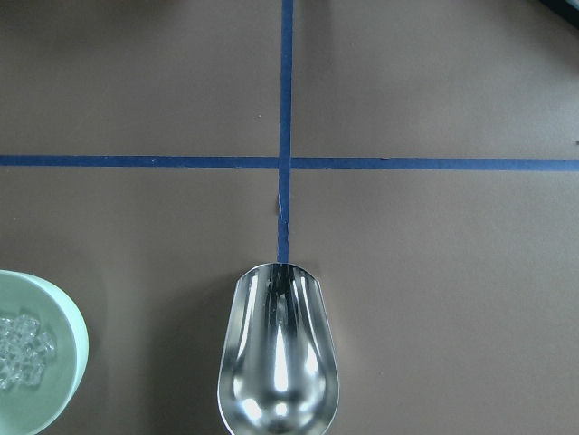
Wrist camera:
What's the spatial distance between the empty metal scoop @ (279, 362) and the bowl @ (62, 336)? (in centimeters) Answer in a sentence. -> The direct distance between the empty metal scoop @ (279, 362) and the bowl @ (62, 336) works out to 19.7 cm.
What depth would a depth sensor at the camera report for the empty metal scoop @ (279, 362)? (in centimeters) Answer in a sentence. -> Measured from the camera, the empty metal scoop @ (279, 362) is 34.7 cm away.
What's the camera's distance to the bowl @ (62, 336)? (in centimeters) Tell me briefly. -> The depth of the bowl @ (62, 336) is 37.5 cm.
